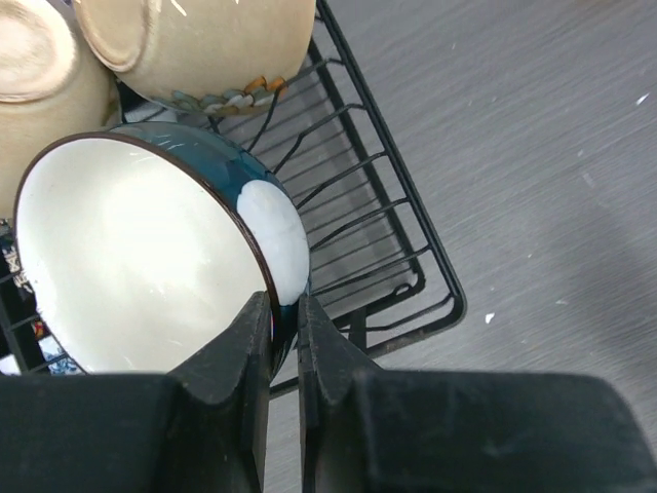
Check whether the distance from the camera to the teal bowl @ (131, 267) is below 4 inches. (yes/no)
no
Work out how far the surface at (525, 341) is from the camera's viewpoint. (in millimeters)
423
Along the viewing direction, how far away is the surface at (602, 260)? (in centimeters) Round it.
42
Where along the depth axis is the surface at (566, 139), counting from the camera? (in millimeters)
424
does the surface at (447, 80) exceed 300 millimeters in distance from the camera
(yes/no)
yes
